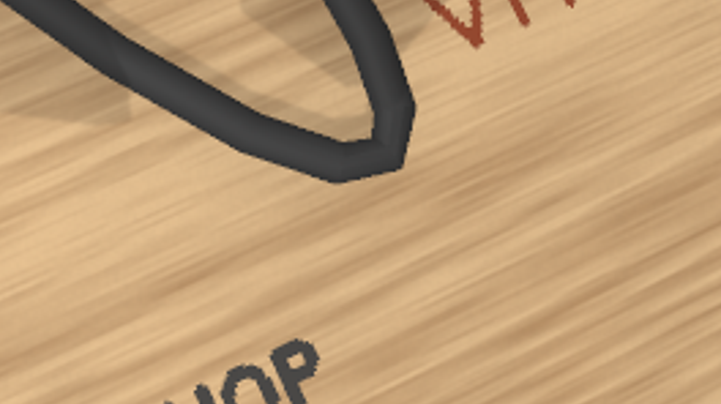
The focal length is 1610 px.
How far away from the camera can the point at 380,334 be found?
0.673ft

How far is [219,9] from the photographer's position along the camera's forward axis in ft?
0.68

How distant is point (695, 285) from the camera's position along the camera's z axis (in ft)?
0.70

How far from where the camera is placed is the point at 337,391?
20.3 centimetres

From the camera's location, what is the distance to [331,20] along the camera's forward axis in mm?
209
